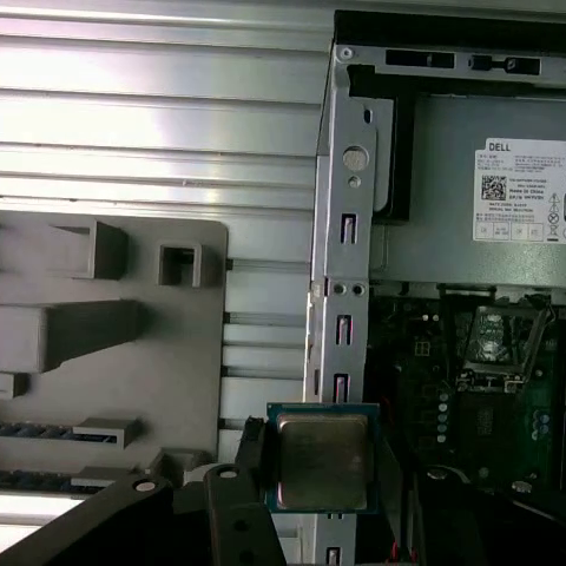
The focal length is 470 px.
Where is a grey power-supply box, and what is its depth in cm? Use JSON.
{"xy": [541, 201], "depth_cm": 19.1}
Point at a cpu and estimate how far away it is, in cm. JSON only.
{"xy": [323, 458], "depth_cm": 15.3}
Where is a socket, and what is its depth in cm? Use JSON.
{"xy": [502, 342], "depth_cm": 32.4}
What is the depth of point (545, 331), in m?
0.34
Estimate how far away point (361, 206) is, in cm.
17.5
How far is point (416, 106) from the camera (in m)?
0.19
